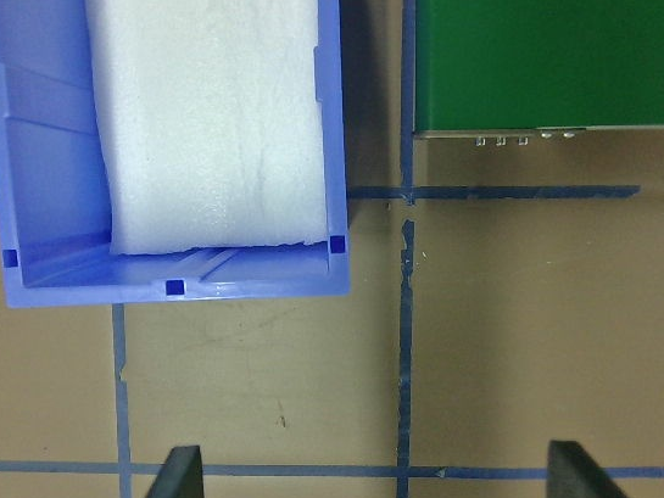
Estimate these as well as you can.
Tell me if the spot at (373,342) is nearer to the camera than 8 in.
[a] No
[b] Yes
a
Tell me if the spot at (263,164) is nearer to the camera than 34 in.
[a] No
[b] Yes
b
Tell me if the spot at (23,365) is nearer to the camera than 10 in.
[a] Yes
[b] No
b
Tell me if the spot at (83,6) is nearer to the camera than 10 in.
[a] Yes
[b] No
b
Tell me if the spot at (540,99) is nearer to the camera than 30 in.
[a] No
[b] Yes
b
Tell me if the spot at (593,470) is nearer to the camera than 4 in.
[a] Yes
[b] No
b
